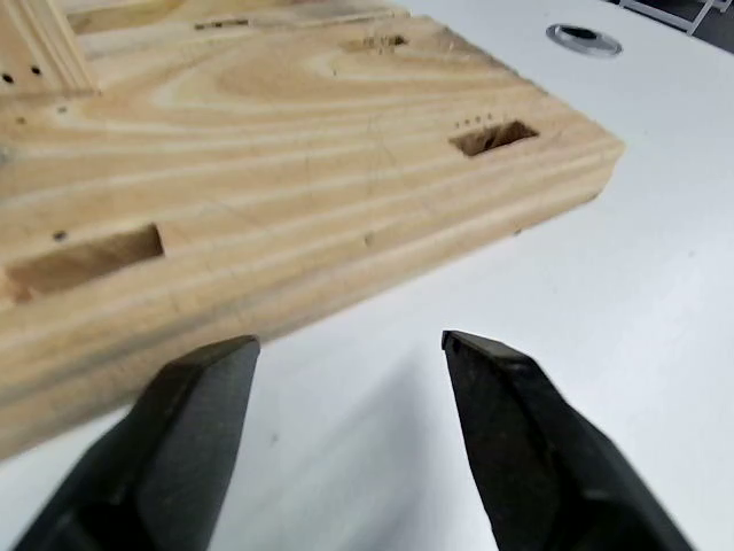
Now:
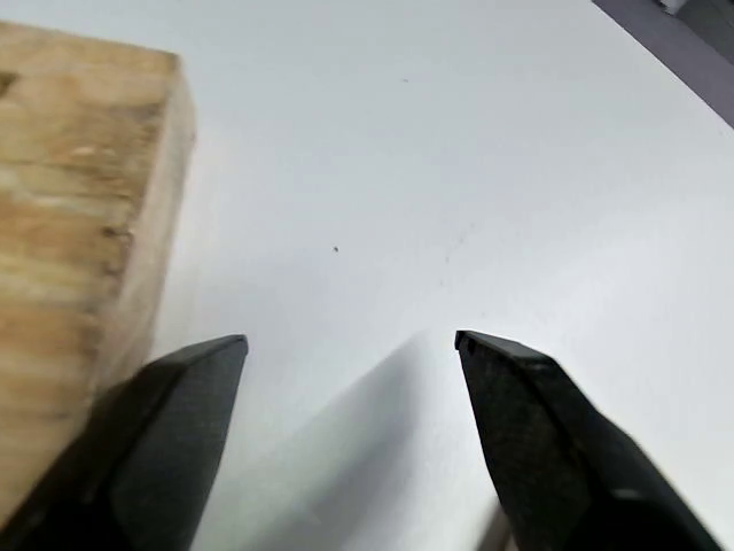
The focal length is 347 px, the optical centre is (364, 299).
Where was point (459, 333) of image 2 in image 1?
on the gripper
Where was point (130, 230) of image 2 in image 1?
moved
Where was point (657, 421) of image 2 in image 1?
out of view
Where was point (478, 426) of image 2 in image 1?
on the gripper
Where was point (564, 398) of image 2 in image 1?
on the gripper
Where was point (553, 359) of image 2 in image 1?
on the gripper
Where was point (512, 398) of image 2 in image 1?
on the gripper
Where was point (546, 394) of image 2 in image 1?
on the gripper
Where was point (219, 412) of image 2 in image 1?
on the gripper
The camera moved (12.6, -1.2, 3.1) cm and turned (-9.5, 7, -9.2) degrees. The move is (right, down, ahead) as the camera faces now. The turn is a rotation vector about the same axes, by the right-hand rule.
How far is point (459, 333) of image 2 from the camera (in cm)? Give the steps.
Same point in image 1: it moves with the camera, so can't triangulate
Depth: about 10.4 cm
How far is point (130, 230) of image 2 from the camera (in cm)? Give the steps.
Same point in image 1: it moved, so can't triangulate
Depth: about 8.1 cm
